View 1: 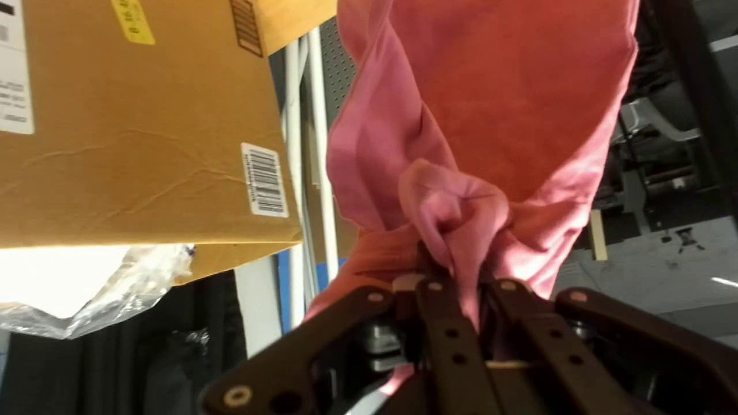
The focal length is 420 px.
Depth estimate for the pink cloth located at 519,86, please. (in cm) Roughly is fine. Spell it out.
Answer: Eighteen centimetres.
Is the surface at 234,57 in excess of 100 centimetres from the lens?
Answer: Nope.
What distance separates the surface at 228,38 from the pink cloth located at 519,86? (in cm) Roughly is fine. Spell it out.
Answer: Thirty-eight centimetres.
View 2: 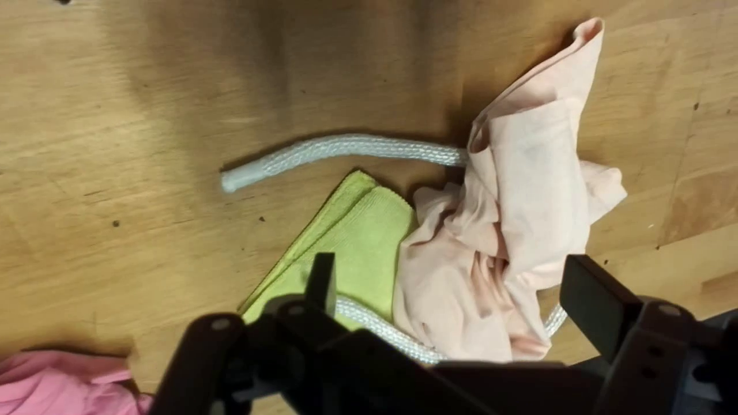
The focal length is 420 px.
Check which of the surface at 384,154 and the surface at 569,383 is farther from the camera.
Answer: The surface at 384,154.
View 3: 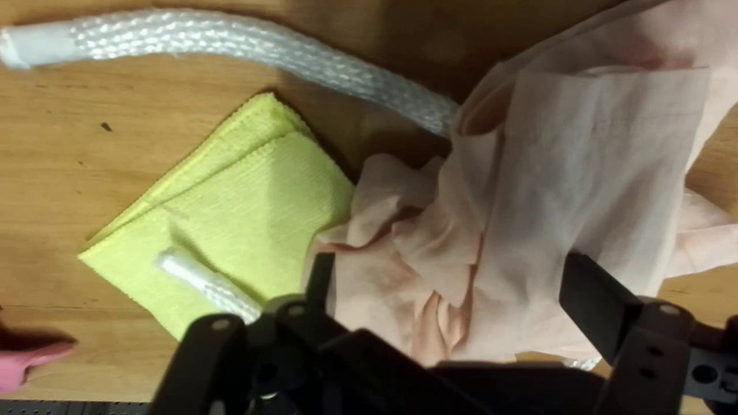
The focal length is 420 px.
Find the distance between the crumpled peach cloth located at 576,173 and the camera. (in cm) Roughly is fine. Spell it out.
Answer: Thirteen centimetres.
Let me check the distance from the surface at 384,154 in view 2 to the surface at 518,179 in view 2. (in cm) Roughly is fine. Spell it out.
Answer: Nine centimetres.
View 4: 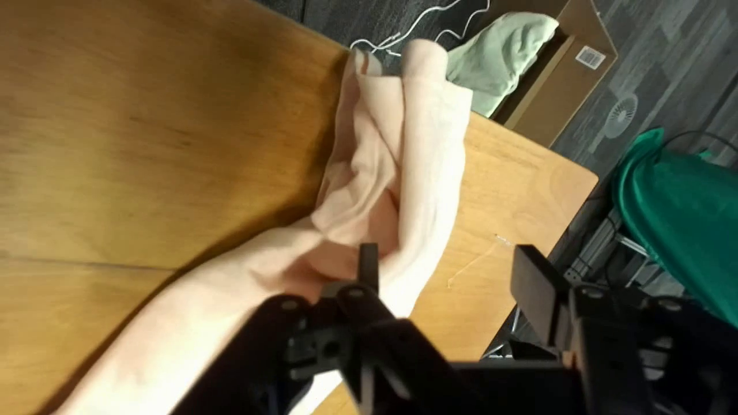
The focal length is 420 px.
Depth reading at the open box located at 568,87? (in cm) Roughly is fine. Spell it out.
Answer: One hundred nineteen centimetres.
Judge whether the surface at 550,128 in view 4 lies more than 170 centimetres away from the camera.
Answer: Nope.
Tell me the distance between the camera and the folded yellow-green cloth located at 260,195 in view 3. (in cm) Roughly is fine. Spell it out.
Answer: Eighteen centimetres.
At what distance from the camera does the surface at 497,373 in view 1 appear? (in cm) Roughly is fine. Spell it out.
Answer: Nine centimetres.
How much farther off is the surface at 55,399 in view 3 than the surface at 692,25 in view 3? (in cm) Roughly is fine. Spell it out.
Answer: Twenty-five centimetres.
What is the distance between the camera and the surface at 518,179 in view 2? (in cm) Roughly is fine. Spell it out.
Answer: Twenty-eight centimetres.
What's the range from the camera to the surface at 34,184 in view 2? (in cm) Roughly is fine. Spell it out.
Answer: Twenty-five centimetres.
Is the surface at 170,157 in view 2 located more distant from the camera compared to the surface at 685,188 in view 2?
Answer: Nope.
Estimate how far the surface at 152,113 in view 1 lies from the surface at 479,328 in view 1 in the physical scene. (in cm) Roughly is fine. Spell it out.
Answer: Thirty-three centimetres.
